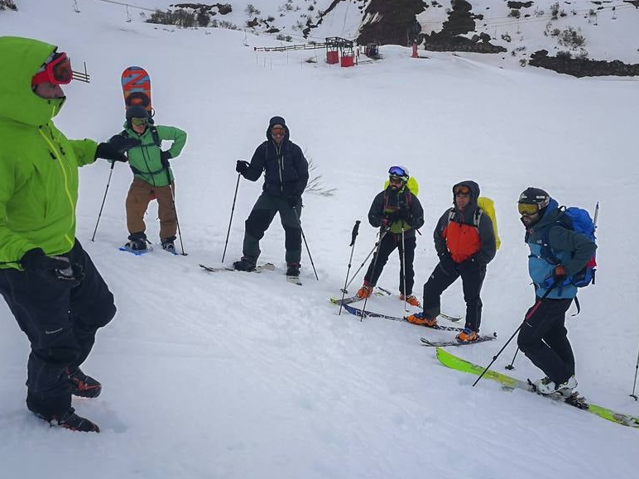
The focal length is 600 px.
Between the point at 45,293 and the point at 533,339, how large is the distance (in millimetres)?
4207

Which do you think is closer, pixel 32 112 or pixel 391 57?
pixel 32 112

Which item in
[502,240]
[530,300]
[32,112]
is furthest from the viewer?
[502,240]

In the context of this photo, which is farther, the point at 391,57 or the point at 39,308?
the point at 391,57

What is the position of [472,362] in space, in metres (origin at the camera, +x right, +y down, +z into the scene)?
(1.68, 1.35, 6.43)

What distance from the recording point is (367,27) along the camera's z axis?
33327 millimetres

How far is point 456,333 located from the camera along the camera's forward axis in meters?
7.35

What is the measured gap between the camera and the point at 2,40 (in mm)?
3292

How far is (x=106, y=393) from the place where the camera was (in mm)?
4392

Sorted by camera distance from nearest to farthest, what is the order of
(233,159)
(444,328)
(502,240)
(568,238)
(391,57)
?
(568,238) < (444,328) < (502,240) < (233,159) < (391,57)

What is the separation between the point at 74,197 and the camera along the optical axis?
3.84 meters

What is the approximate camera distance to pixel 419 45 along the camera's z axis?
99.7ft

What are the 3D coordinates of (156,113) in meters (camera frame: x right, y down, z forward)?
(-4.61, -3.59, 17.99)

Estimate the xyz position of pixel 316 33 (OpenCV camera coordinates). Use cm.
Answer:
(-7, -1129, 3363)

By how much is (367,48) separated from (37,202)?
2456 centimetres

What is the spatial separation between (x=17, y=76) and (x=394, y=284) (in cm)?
696

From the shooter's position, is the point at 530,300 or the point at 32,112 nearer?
the point at 32,112

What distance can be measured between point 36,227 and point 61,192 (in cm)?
25

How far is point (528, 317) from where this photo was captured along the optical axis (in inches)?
224

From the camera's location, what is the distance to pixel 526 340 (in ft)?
18.5

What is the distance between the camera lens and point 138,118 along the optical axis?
767cm

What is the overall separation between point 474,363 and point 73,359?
424 centimetres

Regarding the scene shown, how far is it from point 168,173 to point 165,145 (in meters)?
7.67
